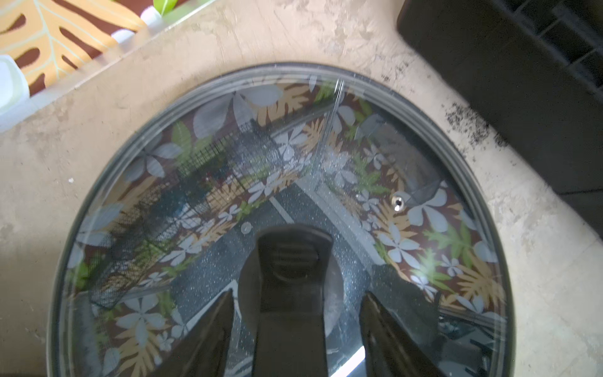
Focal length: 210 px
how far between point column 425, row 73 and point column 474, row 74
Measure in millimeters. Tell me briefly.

That's roughly 54 millimeters.

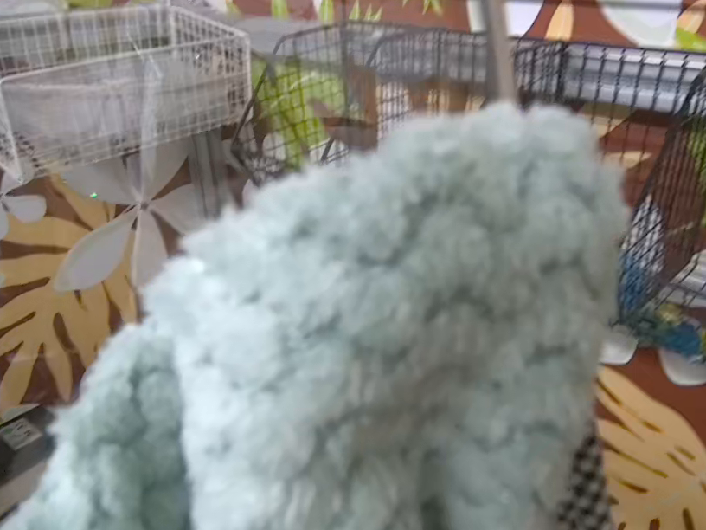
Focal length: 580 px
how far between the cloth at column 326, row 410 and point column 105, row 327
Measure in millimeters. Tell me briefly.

That's roughly 815 millimeters.

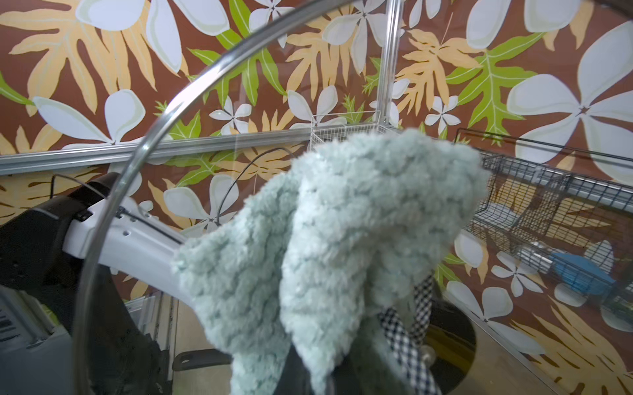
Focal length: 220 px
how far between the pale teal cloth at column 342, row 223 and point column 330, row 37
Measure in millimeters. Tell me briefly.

That's roughly 699 millimeters.

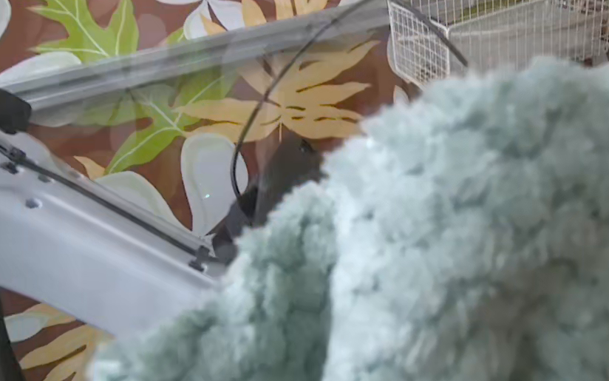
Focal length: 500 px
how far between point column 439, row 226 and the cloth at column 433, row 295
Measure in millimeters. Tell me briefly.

That's roughly 8 millimeters.

